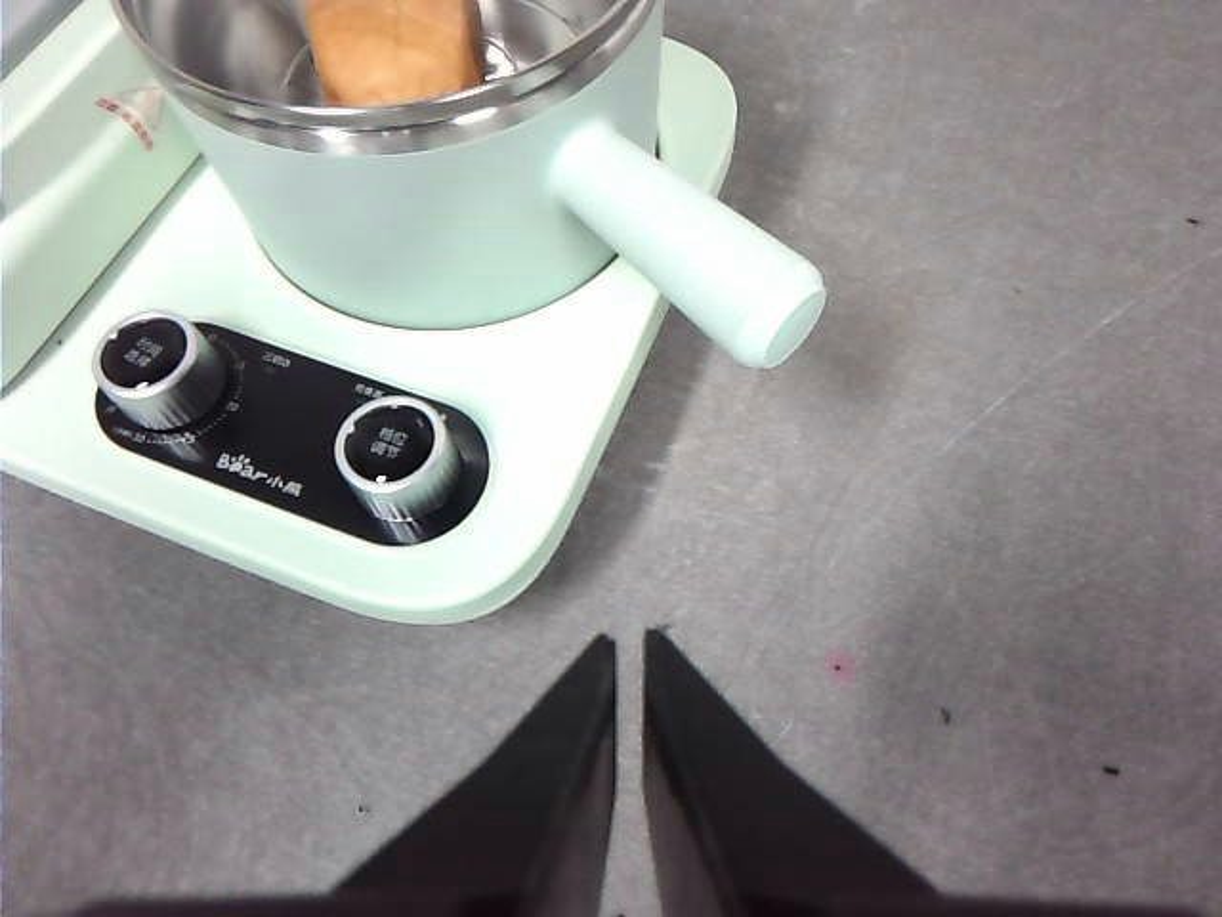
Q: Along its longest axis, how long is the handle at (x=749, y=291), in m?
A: roughly 0.087 metres
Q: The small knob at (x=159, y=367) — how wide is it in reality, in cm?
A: roughly 3.8 centimetres
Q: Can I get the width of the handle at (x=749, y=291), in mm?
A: roughly 28 millimetres
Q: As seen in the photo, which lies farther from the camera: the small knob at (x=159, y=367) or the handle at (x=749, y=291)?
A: the small knob
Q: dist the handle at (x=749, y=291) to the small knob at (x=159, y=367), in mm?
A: roughly 184 millimetres
